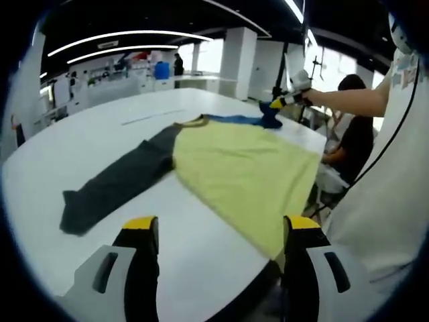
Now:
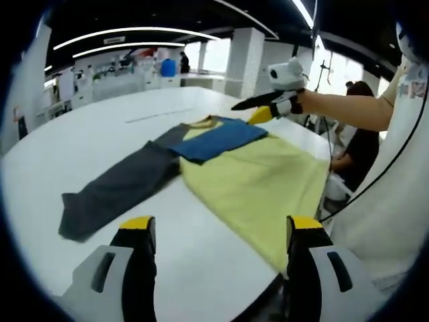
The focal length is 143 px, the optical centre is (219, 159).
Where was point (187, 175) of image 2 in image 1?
[180, 170]
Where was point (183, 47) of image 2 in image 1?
[176, 49]
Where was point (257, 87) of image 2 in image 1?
[251, 86]
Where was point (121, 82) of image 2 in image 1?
[116, 87]
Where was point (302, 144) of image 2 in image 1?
[294, 138]
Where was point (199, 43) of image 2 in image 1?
[192, 44]
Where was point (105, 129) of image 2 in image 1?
[102, 132]
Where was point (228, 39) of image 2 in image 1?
[221, 40]
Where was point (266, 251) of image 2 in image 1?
[256, 238]
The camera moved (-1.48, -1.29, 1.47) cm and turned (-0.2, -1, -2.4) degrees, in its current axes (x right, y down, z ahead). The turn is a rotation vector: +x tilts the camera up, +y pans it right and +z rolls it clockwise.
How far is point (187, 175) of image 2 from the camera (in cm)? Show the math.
Match in image 1: (180, 170)
Lens distortion: small
With the camera's turn undone = (180, 170) rotated by (0.2, 1, 2.4) degrees = (182, 168)
Parallax in y = 168 - 175 = -7 px, too small to triangulate
Estimated depth ~ 25.9 cm
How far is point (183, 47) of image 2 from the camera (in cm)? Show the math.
Match in image 1: (176, 49)
Lens distortion: too large to triangulate
Estimated depth ~ 484.7 cm
